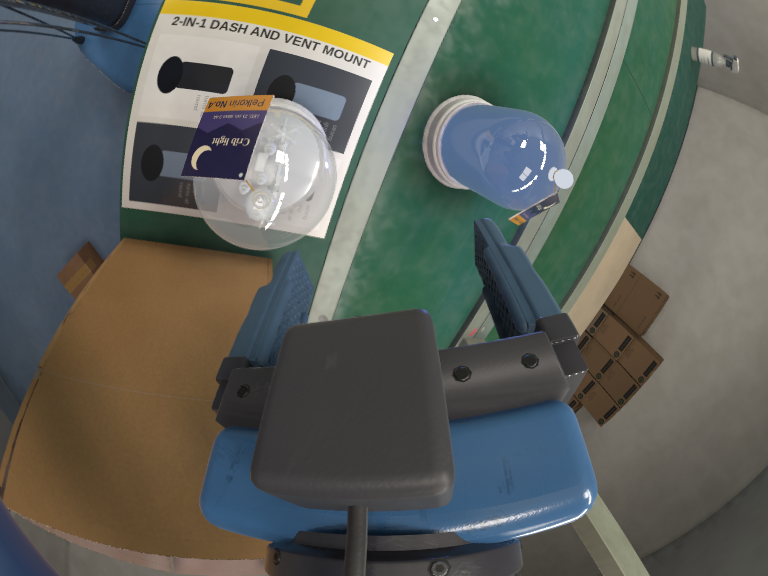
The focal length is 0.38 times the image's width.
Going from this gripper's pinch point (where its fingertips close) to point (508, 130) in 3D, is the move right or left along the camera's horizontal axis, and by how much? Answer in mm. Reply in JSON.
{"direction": "right", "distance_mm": 140}

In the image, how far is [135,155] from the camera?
10.32 inches

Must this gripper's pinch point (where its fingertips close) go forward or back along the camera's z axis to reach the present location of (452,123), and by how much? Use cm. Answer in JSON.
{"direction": "forward", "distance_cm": 20.0}

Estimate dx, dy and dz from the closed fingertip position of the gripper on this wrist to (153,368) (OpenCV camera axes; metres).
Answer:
(-0.208, 0.090, 0.038)

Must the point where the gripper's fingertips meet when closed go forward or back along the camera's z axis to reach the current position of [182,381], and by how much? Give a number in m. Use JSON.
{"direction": "forward", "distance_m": 0.045}

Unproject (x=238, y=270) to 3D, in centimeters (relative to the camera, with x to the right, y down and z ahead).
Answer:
(-20.4, -2.5, 37.2)

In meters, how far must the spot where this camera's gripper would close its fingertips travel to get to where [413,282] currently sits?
0.41

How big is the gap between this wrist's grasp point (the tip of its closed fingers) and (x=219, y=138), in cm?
16.2

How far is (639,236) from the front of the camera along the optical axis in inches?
33.21

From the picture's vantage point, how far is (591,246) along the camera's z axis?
0.74 metres

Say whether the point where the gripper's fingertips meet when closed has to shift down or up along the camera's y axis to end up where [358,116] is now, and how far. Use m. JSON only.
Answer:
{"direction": "up", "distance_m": 0.219}

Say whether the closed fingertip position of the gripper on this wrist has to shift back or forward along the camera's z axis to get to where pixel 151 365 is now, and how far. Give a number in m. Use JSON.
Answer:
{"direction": "forward", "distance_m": 0.039}

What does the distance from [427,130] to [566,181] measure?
0.732 feet

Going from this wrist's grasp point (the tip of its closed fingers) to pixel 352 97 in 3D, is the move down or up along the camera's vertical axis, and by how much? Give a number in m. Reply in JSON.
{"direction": "up", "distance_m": 0.240}

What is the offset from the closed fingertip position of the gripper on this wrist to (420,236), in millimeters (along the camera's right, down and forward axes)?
(63, -74, 354)

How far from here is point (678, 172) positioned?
178.2cm

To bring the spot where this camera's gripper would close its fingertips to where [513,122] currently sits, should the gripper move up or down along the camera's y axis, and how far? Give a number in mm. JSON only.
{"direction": "up", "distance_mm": 174}

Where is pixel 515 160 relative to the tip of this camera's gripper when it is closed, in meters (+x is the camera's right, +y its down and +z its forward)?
(0.145, -0.125, 0.123)

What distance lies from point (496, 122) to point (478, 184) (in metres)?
0.09
